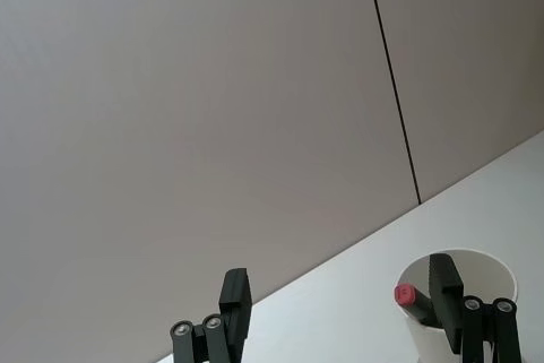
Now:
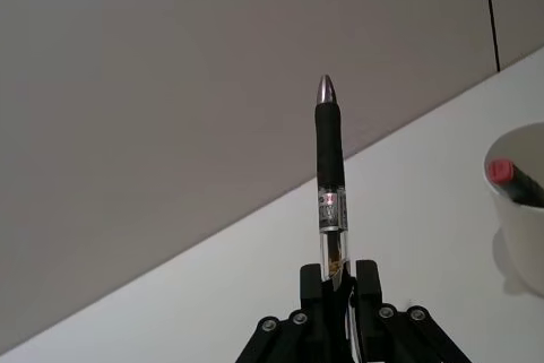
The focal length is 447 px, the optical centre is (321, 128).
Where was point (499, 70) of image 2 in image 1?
[420, 203]
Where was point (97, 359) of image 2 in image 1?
out of view
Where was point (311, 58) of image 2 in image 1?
[247, 191]
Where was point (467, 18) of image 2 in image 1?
[388, 157]
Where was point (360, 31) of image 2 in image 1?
[292, 167]
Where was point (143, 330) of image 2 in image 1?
out of view
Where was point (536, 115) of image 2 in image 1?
[452, 244]
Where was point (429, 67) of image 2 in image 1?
[356, 200]
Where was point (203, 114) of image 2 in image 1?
[138, 245]
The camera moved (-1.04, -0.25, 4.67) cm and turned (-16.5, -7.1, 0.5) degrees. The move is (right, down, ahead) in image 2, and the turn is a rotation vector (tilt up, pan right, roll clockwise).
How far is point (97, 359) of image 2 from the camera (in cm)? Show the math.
In image 1: out of view, so can't triangulate
Depth by eye ~ 39.7 cm
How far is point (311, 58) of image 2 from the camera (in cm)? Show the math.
In image 1: (247, 191)
Lens distortion: small
Corrected for the turn = (247, 191) rotated by (16.5, 7.1, -0.5) degrees = (303, 62)
Shift in x = 303 - 311 = -8 px, too small to triangulate
Depth by eye ~ 47.2 cm
